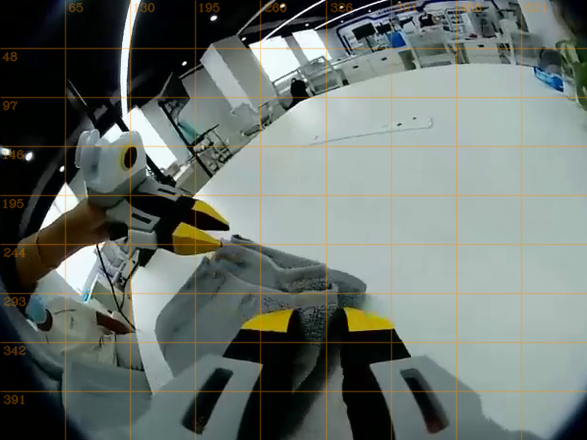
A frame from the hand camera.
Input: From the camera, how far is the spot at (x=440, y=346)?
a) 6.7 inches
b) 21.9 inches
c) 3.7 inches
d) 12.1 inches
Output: c
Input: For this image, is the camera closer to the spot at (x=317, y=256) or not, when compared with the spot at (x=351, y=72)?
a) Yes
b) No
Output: a
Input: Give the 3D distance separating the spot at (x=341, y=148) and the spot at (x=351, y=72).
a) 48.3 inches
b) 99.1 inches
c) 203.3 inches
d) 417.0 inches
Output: b
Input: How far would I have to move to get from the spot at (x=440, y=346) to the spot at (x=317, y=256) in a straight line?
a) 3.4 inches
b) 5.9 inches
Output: b
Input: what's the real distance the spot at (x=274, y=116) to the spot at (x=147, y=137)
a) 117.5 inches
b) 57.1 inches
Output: a
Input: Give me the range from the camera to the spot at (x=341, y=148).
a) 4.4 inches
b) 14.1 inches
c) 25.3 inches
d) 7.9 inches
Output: b
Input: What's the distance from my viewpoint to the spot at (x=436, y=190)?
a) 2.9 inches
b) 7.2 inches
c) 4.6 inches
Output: b
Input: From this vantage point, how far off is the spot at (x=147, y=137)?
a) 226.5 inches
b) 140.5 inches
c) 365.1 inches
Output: b
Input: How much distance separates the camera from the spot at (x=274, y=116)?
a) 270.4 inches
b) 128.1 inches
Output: b
